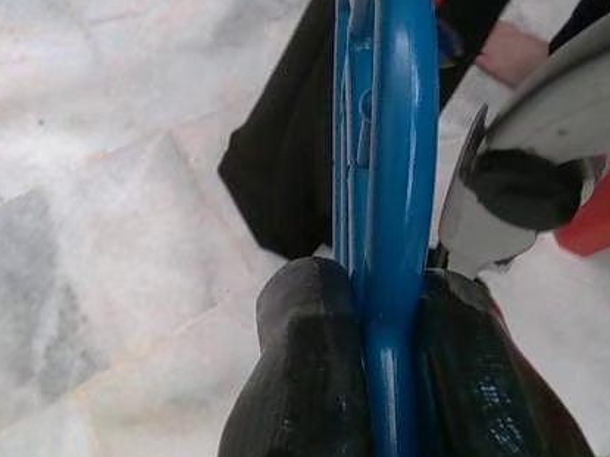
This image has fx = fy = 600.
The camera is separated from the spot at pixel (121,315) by 73.6 centimeters.
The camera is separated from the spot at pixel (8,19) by 84.1 centimeters.
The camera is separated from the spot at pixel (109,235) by 76.4 centimeters.
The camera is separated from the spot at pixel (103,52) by 84.2 centimeters.
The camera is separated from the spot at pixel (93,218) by 76.9 centimeters.
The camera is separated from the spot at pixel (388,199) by 7.5 centimeters.
